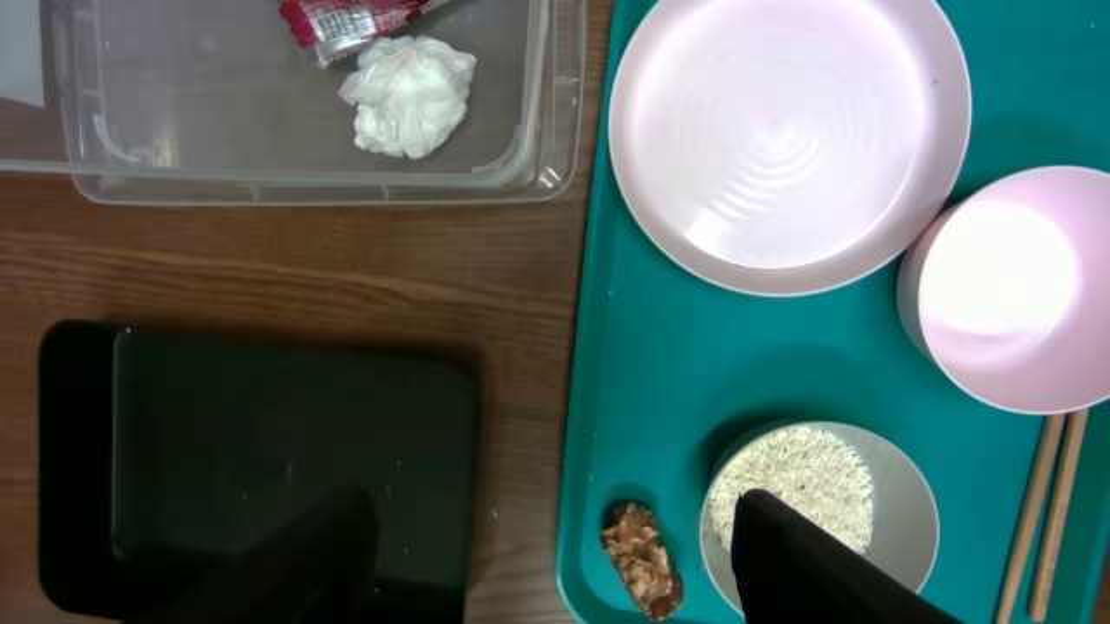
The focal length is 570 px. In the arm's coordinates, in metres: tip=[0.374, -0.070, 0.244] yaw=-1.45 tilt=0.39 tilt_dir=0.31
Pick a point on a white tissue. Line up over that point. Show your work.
White tissue: at (411, 92)
Spot straight below the gripper: (586, 342)
Offset right in the picture: about -0.094 m
Offset up in the picture: about 0.137 m
Picture right, in the arm's axes = (cos(yaw), sin(yaw)) = (cos(-1.45), sin(-1.45)) = (0.121, -0.993)
Picture up, in the arm's axes = (-sin(yaw), cos(yaw)) = (0.993, 0.121)
Move = offset right * picture right + offset up * picture up = -0.094 * (0.121, -0.993) + 0.137 * (0.993, 0.121) = (0.125, 0.110) m
New position = tip + move = (0.374, -0.070) + (0.125, 0.110) = (0.499, 0.040) m
Length of the move = sqrt(0.125^2 + 0.110^2) = 0.167 m
Already lined up (within 0.02 m)? 0.167 >= 0.02, so no
